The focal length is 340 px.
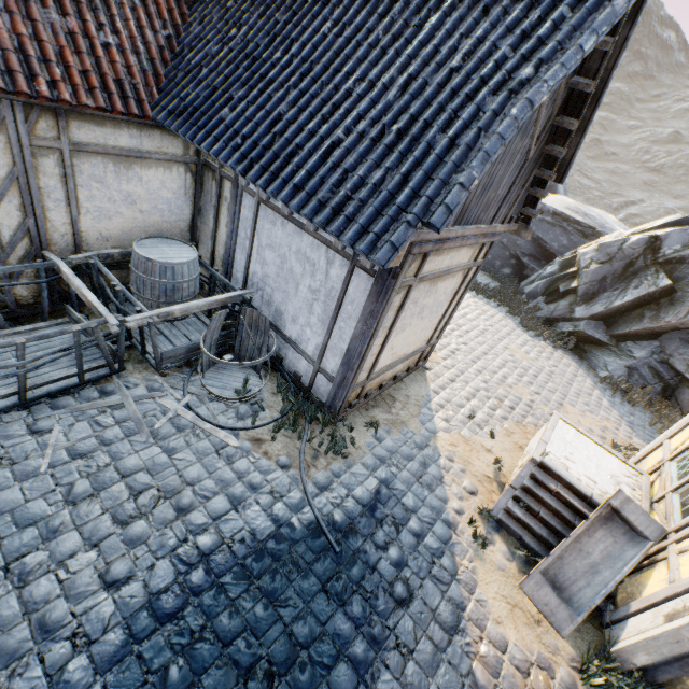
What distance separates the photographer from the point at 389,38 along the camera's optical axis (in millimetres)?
3748

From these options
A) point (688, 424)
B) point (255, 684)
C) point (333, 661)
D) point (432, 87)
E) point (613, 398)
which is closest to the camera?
point (255, 684)

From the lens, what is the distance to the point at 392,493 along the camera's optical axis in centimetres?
471

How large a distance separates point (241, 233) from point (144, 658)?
5.23 m

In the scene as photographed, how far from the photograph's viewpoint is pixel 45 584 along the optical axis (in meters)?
2.96

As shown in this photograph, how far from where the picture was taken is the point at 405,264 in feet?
12.8

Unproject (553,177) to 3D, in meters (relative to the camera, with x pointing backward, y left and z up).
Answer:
(-5.30, -3.22, 2.58)

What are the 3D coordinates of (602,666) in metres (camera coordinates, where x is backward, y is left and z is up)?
(-3.68, -2.75, -3.44)

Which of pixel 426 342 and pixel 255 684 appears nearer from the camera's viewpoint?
pixel 255 684

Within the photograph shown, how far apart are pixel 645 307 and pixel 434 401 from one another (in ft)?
25.9

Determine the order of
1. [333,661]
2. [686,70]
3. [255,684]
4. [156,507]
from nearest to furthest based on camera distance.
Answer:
[255,684] < [333,661] < [156,507] < [686,70]

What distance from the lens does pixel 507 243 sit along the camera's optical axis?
14242 mm

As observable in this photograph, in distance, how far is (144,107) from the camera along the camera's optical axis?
4668mm

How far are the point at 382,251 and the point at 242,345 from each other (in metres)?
3.39

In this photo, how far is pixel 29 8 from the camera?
3908mm

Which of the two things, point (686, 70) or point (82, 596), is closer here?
point (82, 596)

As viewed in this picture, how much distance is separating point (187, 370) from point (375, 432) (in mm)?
3065

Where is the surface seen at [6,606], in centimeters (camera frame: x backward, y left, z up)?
(-279, 273, -212)

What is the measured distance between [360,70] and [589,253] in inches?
428

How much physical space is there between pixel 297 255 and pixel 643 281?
10.5 metres

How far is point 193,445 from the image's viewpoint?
14.4 ft

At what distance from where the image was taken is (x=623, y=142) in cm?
5119

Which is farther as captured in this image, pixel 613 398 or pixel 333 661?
pixel 613 398
